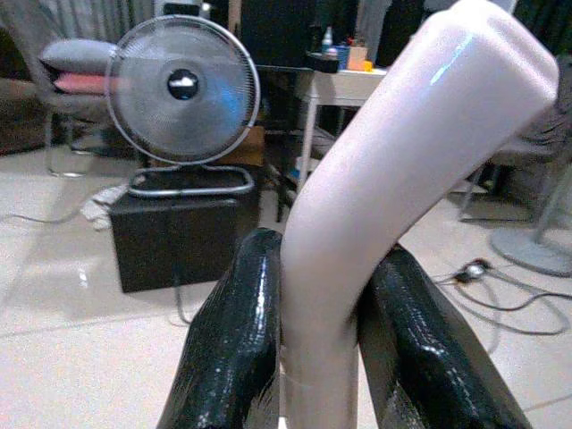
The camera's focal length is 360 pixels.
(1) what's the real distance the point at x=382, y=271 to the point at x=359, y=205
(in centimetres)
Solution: Approximately 1.5 centimetres.
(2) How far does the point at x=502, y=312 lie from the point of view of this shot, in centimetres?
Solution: Approximately 108.9 centimetres.
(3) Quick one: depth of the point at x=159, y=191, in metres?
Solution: Approximately 1.001 metres.
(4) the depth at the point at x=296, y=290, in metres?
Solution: Approximately 0.075 metres.
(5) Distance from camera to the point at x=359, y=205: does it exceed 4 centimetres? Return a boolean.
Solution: True
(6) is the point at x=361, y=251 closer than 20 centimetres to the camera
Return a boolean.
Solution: True
